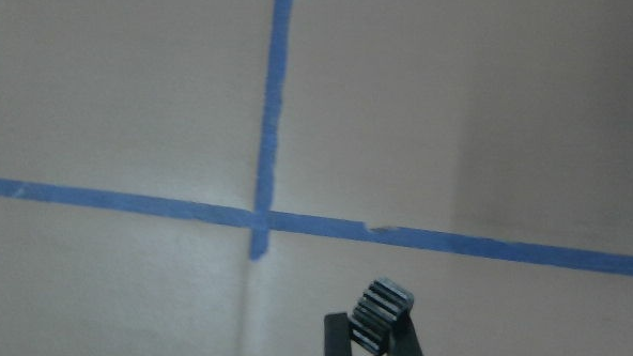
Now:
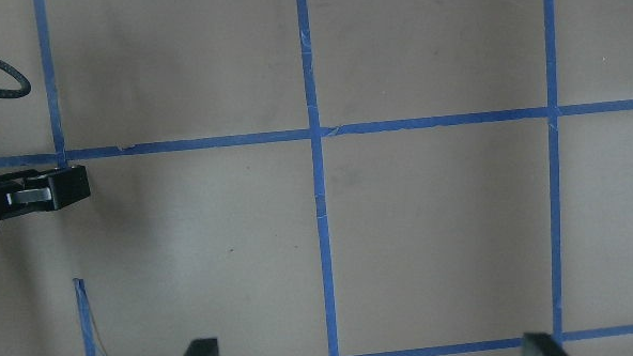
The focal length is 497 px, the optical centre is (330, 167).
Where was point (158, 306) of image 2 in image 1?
out of view
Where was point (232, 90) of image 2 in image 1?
[608, 163]
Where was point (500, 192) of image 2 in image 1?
out of view
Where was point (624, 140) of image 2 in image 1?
out of view
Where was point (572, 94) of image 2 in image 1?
out of view
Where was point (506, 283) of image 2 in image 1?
out of view
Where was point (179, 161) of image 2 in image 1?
[469, 276]
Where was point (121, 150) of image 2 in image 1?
[368, 230]
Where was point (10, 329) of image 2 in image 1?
out of view
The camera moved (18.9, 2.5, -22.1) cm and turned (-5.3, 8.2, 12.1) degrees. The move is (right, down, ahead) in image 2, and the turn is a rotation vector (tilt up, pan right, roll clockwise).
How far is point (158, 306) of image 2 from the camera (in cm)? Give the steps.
Match in image 1: out of view, so can't triangulate
Depth ≈ 50.2 cm
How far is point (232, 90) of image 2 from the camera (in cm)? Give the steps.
Match in image 1: (608, 163)
Lens distortion: small
Without the rotation = (608, 163) rotated by (5.3, -8.2, -12.1) degrees = (512, 71)
Disparity in x = 512 - 232 = 280 px
Pixels from centre = 512 - 330 = 182 px
Depth = (focal length × move right - pixels from centre × move ahead) / disparity = (497 × 18.9 - 182 × (-22.1)) / 280 = (9393.3 - (-4022.2)) / 280 = 13415.5 / 280 = 47.9 cm
